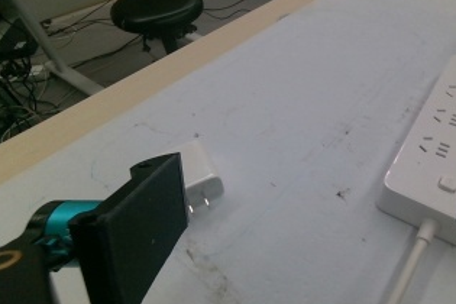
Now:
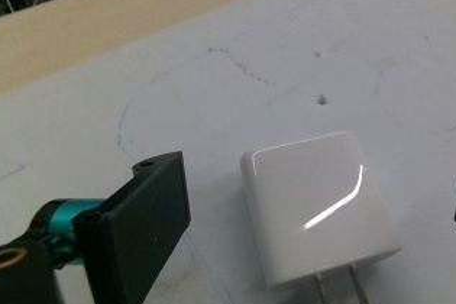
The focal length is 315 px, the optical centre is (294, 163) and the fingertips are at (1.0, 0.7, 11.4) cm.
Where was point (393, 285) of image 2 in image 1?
[228, 200]
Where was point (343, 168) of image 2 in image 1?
[195, 157]
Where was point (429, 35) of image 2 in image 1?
[255, 91]
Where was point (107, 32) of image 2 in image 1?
[77, 130]
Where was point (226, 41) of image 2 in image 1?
[144, 119]
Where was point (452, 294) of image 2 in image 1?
[258, 199]
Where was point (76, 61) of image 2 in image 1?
[61, 148]
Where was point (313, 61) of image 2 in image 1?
[191, 118]
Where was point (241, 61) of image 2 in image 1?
[152, 126]
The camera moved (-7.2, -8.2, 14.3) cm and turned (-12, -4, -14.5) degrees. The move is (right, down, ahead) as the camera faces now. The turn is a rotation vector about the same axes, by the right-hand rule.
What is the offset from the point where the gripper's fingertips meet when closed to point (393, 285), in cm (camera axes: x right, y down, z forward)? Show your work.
Match in image 1: (228, 200)
Lens distortion: small
Corrected for the turn = (228, 200) rotated by (12, 4, 14.5) degrees = (252, 120)
Shift in y = 120 - 285 = -165 px
Pixels from centre = 120 - 163 = -43 px
Depth = (focal length × move down - pixels from centre × move ahead) / shift = (315 × (-8.2) - (-43) × 14.3) / (-165) = (-2583 - (-614.9)) / (-165) = -1968.1 / (-165) = 11.9 cm
Right of the camera = (x - centre x) × depth / focal length = (393 - 294) × 11.9 / 315 = 3.7 cm
Down from the camera = (y - centre y) × depth / focal length = (285 - 163) × 11.9 / 315 = 4.6 cm
Offset = (right, down, depth) - fingertips = (3.7, 4.6, 11.9) - (1.0, 0.7, 11.4) = (2.7, 3.9, 0.5) cm
Between the fingers? no
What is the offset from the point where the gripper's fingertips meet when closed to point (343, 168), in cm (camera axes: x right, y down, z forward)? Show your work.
Match in image 1: (195, 157)
Lens distortion: small
Corrected for the turn = (195, 157) rotated by (12, 4, 14.5) degrees = (229, 69)
Shift in x = 229 - 343 = -114 px
Pixels from centre = 229 - 294 = -65 px
Depth = (focal length × move right - pixels from centre × move ahead) / shift = (315 × (-7.2) - (-65) × 14.3) / (-114) = (-2268 - (-929.5)) / (-114) = -1338.5 / (-114) = 11.7 cm
Right of the camera = (x - centre x) × depth / focal length = (343 - 294) × 11.7 / 315 = 1.8 cm
Down from the camera = (y - centre y) × depth / focal length = (168 - 163) × 11.7 / 315 = 0.2 cm
Offset = (right, down, depth) - fingertips = (1.8, 0.2, 11.7) - (1.0, 0.7, 11.4) = (0.8, -0.5, 0.3) cm
Between the fingers? maybe
